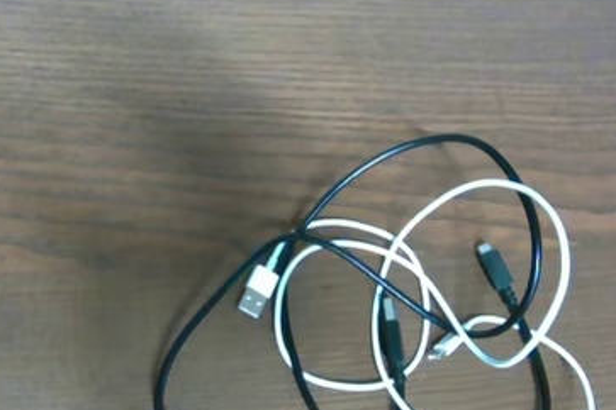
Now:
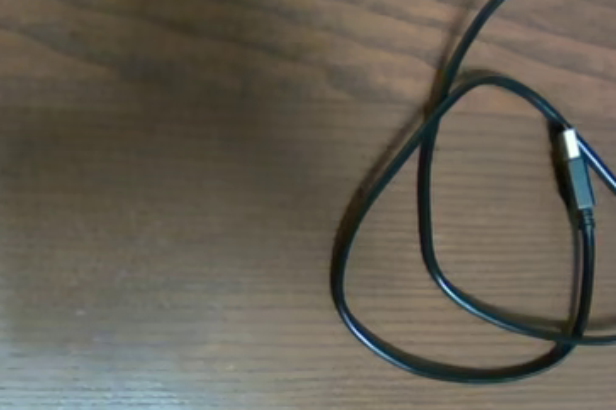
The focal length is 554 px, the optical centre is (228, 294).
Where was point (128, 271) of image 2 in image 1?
[93, 403]
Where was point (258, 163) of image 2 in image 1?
[188, 313]
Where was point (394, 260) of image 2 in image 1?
[305, 375]
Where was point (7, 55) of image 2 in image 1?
[5, 260]
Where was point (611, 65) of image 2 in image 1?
[459, 209]
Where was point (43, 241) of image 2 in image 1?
[30, 386]
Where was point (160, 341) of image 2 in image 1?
out of view
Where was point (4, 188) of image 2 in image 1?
[2, 350]
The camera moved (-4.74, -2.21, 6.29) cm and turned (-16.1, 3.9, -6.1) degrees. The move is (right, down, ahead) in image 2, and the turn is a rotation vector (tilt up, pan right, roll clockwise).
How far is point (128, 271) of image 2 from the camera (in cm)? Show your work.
In image 1: (93, 403)
Lens distortion: small
Corrected for the turn = (93, 403) rotated by (16.1, -3.9, 6.1) degrees = (51, 230)
Parallax in x = 51 - 128 = -77 px
Pixels from centre = 51 - 228 = -177 px
Depth = (focal length × move right - pixels from centre × move ahead) / parallax = (554 × (-4.74) - (-177) × 6.29) / (-77) = (-2625.96 - (-1113.33)) / (-77) = -1512.63 / (-77) = 19.6 cm
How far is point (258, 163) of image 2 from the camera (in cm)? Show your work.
In image 1: (188, 313)
Lens distortion: small
Corrected for the turn = (188, 313) rotated by (16.1, -3.9, 6.1) degrees = (154, 148)
Parallax in x = 154 - 258 = -104 px
Pixels from centre = 154 - 228 = -74 px
Depth = (focal length × move right - pixels from centre × move ahead) / parallax = (554 × (-4.74) - (-74) × 6.29) / (-104) = (-2625.96 - (-465.46)) / (-104) = -2160.5 / (-104) = 20.8 cm
